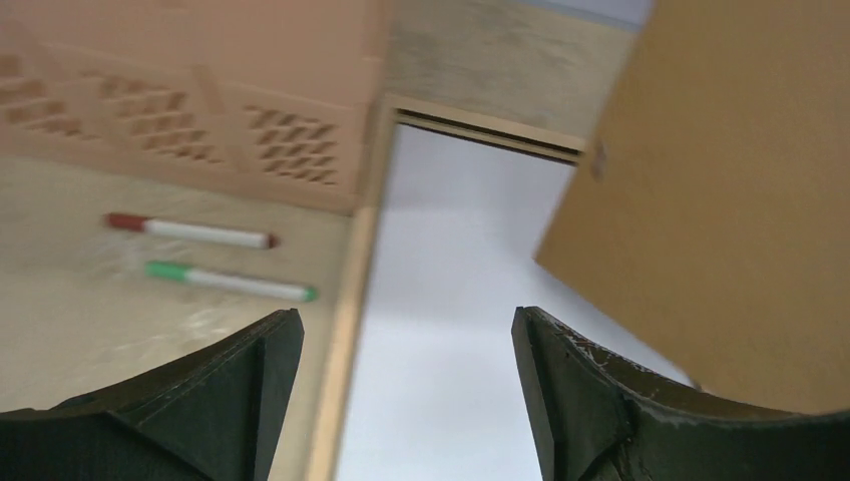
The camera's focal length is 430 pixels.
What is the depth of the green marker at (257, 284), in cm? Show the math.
Physical span ≈ 12.6 cm
Opposite edges: (146, 267), (317, 294)
Span in the image = √((317 − 146)² + (294 − 267)²) = 173 px
Distance = focal length × physical span / span in the image = 430 × 12.6 / 173 = 31.3 cm
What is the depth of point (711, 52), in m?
0.222
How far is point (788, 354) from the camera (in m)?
0.220
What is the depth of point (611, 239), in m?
0.288
